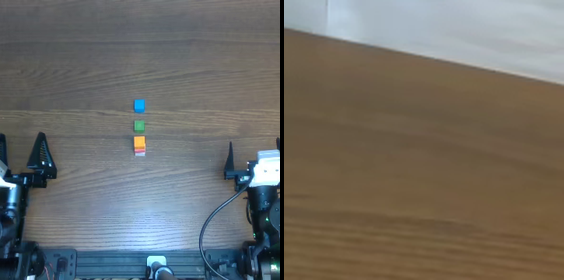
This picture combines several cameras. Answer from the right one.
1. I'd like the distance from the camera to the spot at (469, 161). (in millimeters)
480
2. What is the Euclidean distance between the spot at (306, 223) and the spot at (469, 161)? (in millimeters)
138
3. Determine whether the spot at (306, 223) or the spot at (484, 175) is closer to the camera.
spot at (306, 223)
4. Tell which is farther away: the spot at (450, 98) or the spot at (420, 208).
spot at (450, 98)
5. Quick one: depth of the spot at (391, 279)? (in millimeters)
359
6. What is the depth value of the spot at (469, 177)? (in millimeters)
459
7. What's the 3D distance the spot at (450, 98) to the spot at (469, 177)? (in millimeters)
128
